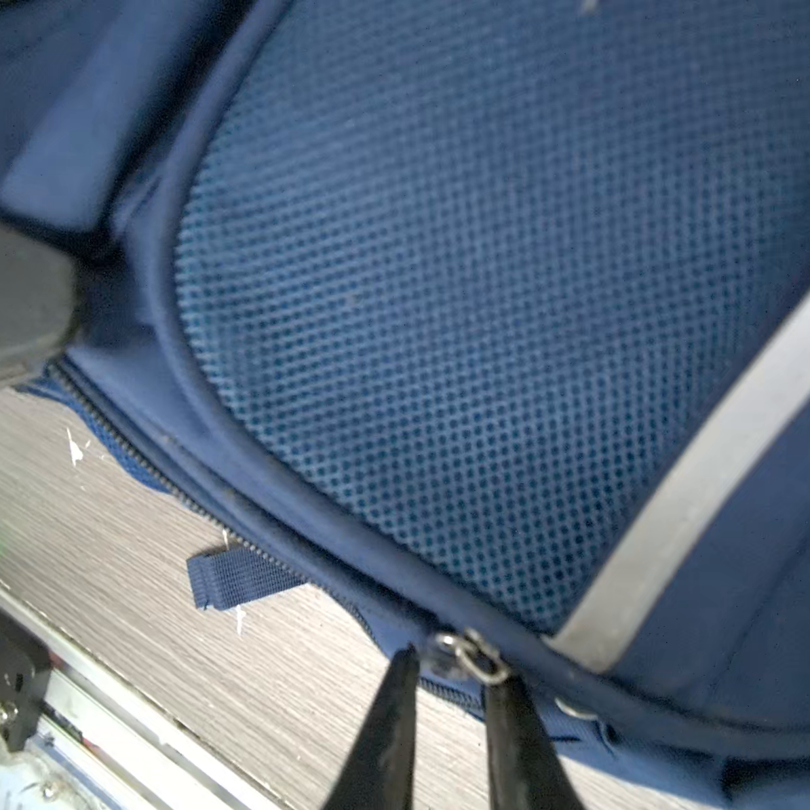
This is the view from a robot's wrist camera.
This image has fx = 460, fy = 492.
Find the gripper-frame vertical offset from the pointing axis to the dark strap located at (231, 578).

9.3 centimetres down

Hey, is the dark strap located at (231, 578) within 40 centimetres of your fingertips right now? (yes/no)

Yes

